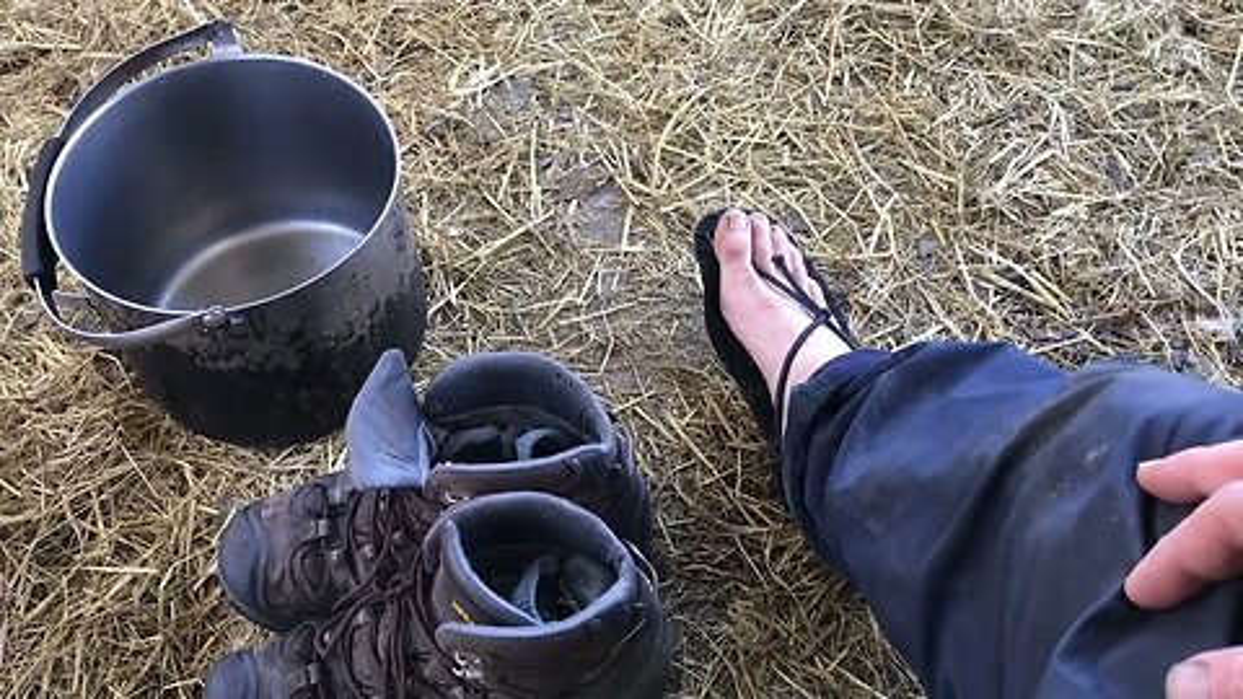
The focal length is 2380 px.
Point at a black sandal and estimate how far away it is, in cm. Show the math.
Position in the image: (736, 348)
Endpoints: (723, 210), (778, 451)
Span in the image = sqrt((778 - 723)**2 + (451 - 210)**2) = 247 px
True span ~ 17.1 cm
Distance = focal length * true span / span in the image = 2380 * 17.1 / 247 = 164.8 cm
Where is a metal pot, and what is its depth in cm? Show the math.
Position in the image: (229, 234)
Endpoints: (104, 78), (353, 394)
Span in the image = sqrt((353 - 104)**2 + (394 - 78)**2) = 402 px
True span ~ 28.3 cm
Distance = focal length * true span / span in the image = 2380 * 28.3 / 402 = 167.5 cm
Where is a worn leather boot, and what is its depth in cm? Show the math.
Position in the image: (425, 477)
Endpoints: (218, 570), (602, 405)
Span in the image = sqrt((602 - 218)**2 + (570 - 405)**2) = 418 px
True span ~ 26.6 cm
Distance = focal length * true span / span in the image = 2380 * 26.6 / 418 = 151.5 cm
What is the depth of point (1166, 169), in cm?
180.7
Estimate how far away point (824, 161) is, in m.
1.833
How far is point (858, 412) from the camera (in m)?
1.444
